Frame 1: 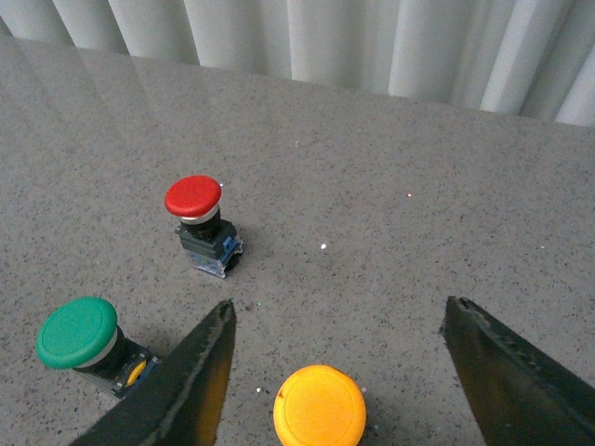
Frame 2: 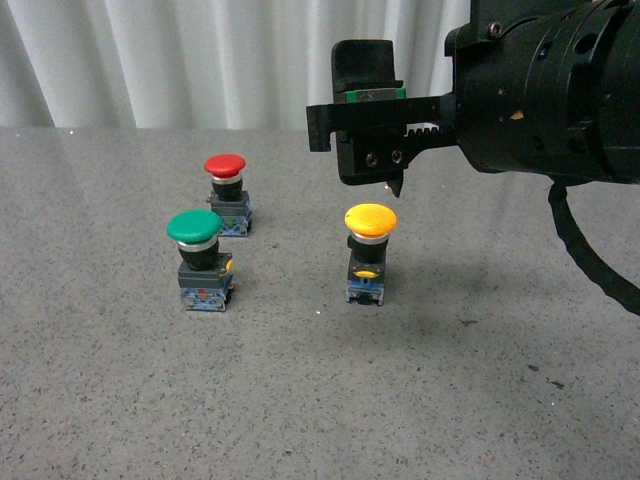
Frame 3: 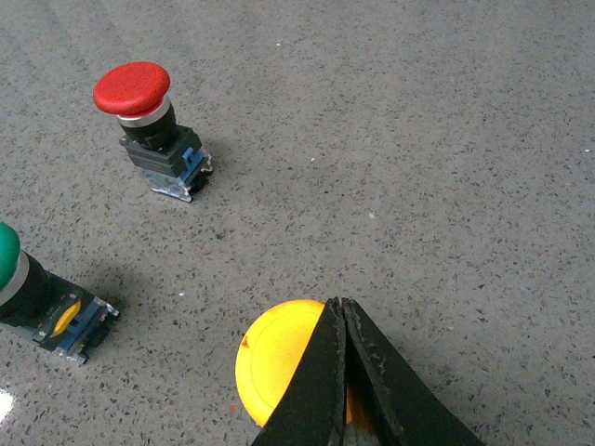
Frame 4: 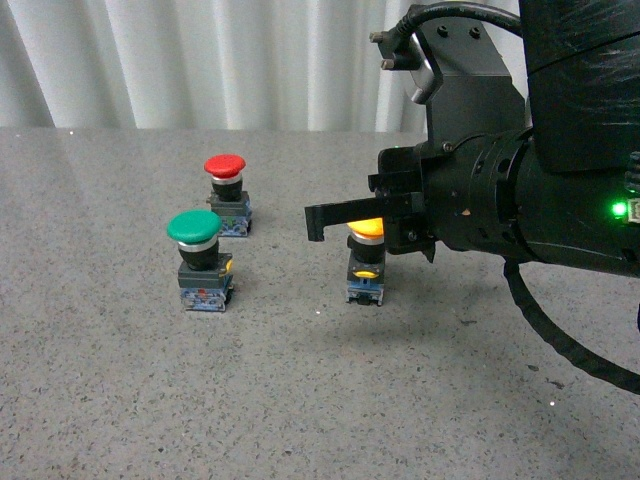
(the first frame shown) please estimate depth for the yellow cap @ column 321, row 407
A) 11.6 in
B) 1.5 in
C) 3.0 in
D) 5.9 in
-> D
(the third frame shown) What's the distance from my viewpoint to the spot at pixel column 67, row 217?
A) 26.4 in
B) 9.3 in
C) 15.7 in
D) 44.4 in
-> B
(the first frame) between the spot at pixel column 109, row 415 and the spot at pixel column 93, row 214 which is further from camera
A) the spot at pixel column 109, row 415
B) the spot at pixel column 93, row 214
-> B
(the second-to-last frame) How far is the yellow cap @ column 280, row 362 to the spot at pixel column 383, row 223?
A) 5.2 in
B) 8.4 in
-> A
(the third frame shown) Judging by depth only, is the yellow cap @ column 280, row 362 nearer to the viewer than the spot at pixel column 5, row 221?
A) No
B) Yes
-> B
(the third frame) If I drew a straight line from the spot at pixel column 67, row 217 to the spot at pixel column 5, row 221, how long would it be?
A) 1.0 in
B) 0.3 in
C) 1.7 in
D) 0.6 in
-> C
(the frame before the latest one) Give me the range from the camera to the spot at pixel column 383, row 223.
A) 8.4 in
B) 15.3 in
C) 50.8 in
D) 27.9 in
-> A
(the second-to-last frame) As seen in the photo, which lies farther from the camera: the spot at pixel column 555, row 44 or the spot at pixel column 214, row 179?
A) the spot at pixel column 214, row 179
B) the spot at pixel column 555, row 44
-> B
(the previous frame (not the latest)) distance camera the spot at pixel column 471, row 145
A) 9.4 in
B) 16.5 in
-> A
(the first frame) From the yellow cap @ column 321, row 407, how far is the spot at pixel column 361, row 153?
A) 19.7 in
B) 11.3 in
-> B
